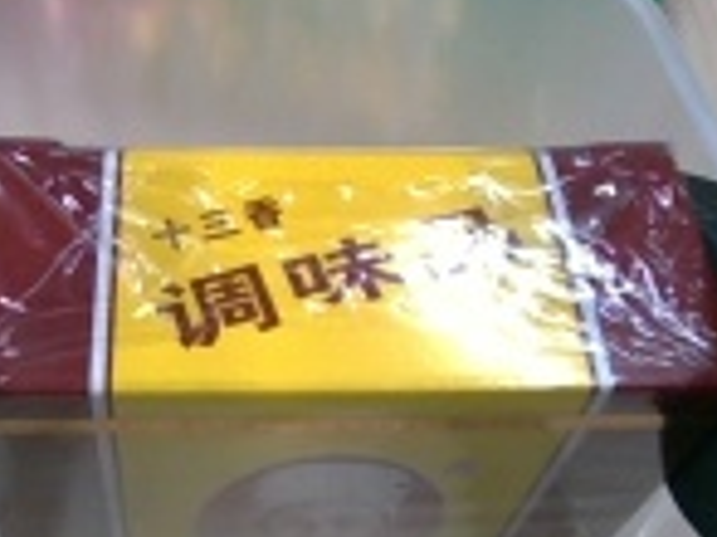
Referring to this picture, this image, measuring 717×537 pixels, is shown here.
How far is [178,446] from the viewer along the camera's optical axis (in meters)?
0.077

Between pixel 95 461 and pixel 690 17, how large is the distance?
11.13 inches

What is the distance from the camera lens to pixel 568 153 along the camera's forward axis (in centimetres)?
8.9

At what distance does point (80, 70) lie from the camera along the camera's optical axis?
19.9 centimetres

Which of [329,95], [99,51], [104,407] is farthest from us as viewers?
[329,95]

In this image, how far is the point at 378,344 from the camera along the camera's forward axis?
0.076 meters

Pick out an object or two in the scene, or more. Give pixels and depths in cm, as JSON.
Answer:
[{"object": "yellow-and-maroon seasoning box", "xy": [319, 305], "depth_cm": 7.7}]

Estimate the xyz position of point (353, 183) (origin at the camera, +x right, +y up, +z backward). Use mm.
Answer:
(-1, 7, -84)

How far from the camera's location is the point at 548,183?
0.286 ft

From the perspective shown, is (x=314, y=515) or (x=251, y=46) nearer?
(x=314, y=515)

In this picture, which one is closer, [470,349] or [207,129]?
[470,349]

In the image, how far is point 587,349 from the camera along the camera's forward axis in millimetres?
79

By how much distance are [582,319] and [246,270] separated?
25 millimetres

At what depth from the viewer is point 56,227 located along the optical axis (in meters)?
0.078

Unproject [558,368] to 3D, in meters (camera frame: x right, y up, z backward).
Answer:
(0.014, -0.007, -0.078)

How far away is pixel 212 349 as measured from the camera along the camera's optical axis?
0.242ft

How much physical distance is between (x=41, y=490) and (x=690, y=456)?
5.1 cm

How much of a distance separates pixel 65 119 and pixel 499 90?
87 millimetres
